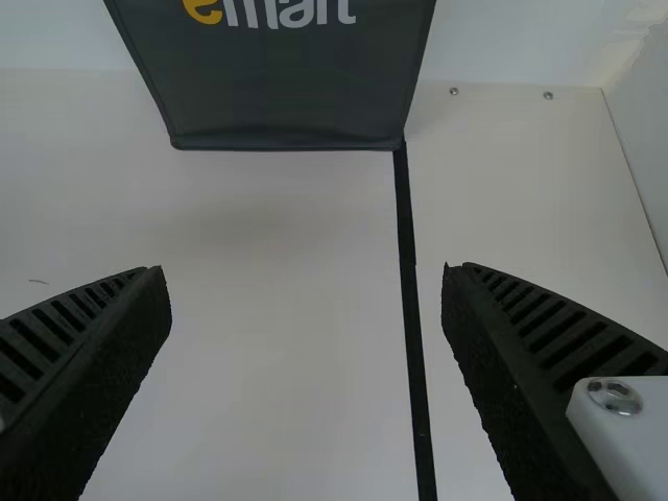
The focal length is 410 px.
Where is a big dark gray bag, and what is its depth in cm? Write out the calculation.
Pixel: (242, 73)
Opposite edges: (142, 75), (416, 75)
Span in pixels = 416 − 142 = 274 px
Physical span ≈ 28.6 cm
Distance = focal length × physical span ÷ span in pixels = 410 × 28.6 ÷ 274 = 42.8 cm
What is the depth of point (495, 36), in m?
0.53
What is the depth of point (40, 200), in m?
0.48
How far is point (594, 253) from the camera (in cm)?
49.2
